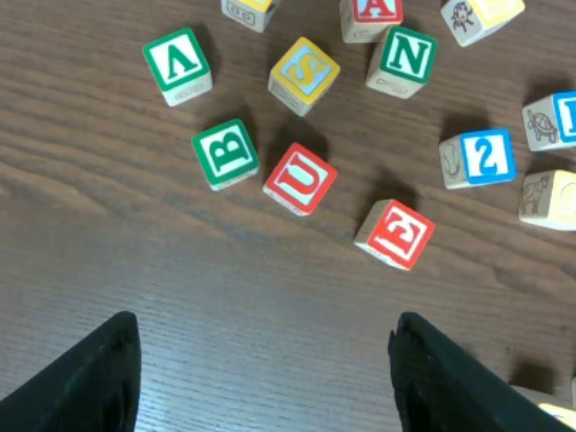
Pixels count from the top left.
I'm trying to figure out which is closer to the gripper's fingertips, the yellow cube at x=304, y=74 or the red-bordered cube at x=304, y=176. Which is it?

the red-bordered cube

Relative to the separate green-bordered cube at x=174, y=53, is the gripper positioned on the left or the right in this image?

right

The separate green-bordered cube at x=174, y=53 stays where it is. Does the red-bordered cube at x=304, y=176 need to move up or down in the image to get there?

up

